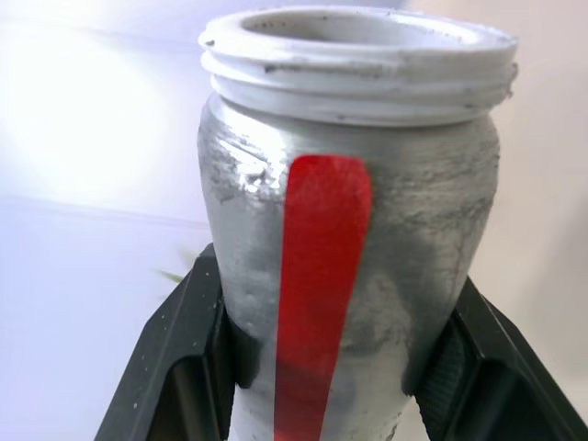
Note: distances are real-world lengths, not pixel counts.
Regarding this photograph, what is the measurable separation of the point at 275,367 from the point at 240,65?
4.9 centimetres

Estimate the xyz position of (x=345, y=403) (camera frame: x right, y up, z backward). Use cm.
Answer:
(1.0, -3.3, -6.6)

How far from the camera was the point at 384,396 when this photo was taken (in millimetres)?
67

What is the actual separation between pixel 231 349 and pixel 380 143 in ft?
0.152

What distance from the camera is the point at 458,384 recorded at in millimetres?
61

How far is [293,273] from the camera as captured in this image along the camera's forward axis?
5.3 centimetres

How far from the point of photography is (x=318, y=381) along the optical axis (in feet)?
0.204

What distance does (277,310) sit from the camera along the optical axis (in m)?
0.056

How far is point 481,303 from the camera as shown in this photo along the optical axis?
0.066m

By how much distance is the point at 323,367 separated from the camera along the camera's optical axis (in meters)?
0.060

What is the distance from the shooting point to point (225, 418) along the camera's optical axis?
68 mm

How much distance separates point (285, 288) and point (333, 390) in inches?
0.92

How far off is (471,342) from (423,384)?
1.9 cm

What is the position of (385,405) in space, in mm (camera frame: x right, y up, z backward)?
(18, -36, -70)

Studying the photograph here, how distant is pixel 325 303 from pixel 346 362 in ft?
0.042

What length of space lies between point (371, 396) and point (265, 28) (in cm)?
6.9

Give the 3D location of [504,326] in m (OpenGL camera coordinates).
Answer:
(0.037, -0.019, -0.063)

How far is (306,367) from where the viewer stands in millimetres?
60
